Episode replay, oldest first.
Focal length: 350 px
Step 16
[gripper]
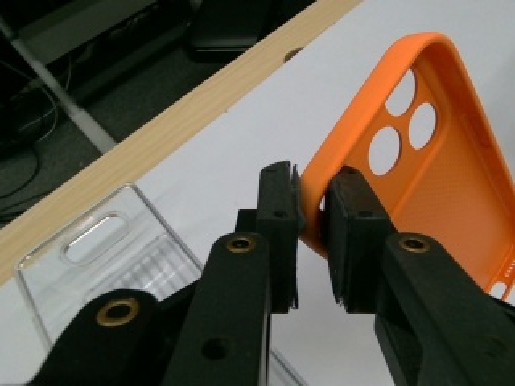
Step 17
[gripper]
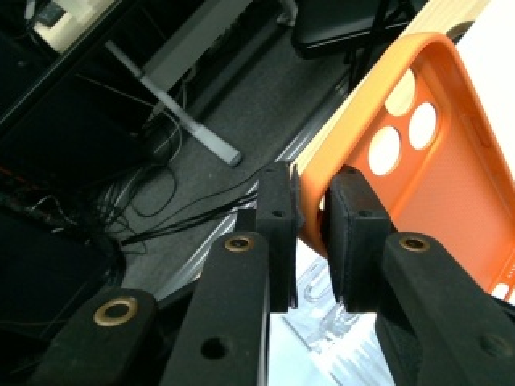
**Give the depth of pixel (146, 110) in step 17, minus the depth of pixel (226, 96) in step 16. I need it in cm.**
135.2

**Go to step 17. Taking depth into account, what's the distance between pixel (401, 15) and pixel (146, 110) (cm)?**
136.8

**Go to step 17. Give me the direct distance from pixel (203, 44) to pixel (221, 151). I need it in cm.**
48.0

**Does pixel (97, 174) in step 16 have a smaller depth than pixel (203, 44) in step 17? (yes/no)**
Yes

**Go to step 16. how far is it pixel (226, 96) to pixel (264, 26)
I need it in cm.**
43.6

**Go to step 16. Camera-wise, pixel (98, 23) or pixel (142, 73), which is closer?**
pixel (98, 23)

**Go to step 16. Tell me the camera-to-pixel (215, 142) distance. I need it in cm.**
39.0

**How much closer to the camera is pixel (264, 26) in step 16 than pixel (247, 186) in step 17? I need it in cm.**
56.3

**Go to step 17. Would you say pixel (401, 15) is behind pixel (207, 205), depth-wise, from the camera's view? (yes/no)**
No

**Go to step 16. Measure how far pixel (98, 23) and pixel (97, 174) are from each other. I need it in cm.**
130.5

